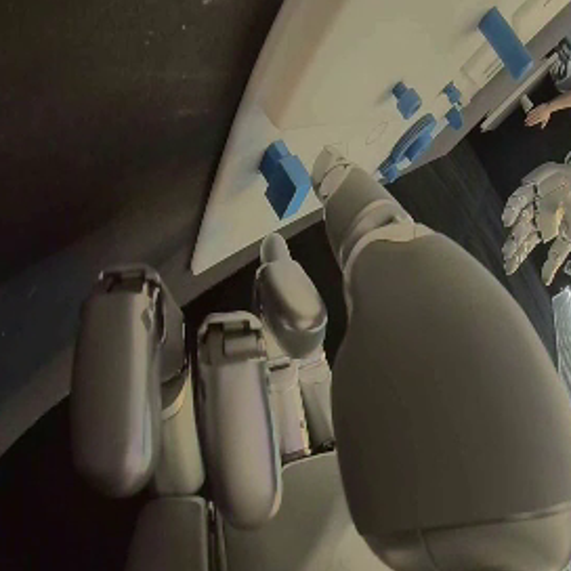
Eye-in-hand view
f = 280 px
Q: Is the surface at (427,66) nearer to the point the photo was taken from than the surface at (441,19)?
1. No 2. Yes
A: 1
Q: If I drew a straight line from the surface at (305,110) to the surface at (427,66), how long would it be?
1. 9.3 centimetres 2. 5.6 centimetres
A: 1
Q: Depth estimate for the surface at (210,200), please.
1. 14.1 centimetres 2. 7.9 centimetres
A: 1
